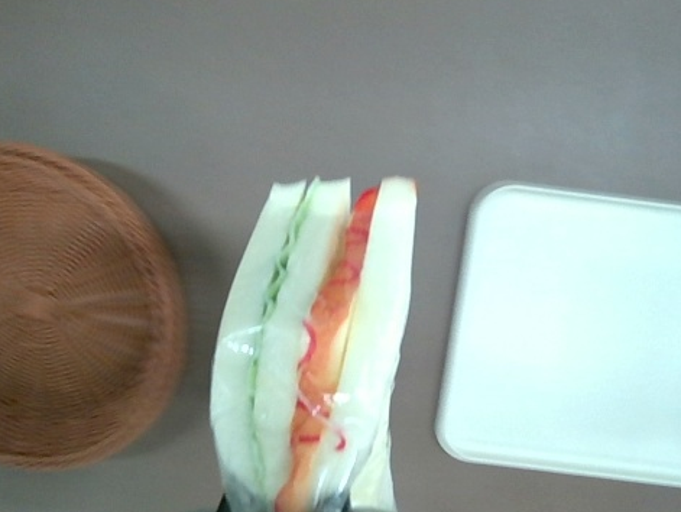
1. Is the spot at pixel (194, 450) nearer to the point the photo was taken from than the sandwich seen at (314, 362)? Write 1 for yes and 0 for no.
0
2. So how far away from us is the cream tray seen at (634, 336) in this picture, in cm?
50.0 cm.
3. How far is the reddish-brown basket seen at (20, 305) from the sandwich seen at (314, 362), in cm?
49.5 cm.
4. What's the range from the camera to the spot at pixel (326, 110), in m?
0.501 m.
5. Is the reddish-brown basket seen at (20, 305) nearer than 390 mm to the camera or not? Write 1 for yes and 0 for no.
0
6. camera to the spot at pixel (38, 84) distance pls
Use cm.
51.9 cm.
